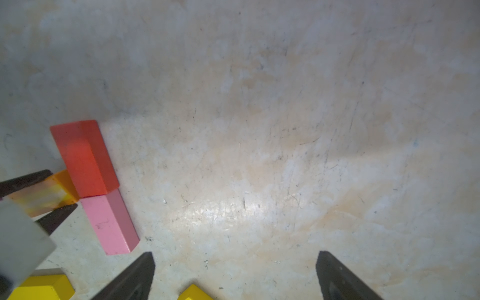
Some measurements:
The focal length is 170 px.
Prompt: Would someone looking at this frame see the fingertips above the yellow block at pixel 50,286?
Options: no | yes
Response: yes

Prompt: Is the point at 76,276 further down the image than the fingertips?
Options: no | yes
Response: yes

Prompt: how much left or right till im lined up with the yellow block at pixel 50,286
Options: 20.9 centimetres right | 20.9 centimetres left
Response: 20.9 centimetres left

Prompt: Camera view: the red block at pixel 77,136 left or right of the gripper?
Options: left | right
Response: left

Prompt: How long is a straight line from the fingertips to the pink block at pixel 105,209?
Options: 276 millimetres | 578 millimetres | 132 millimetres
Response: 132 millimetres

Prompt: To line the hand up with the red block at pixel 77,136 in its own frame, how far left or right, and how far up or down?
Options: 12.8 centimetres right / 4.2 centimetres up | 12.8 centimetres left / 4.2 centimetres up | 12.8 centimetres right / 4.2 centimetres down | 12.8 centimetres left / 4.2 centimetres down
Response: 12.8 centimetres left / 4.2 centimetres up

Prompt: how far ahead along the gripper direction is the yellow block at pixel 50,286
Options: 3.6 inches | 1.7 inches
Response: 1.7 inches

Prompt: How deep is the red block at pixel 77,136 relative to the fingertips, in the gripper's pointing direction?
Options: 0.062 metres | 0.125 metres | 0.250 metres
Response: 0.062 metres

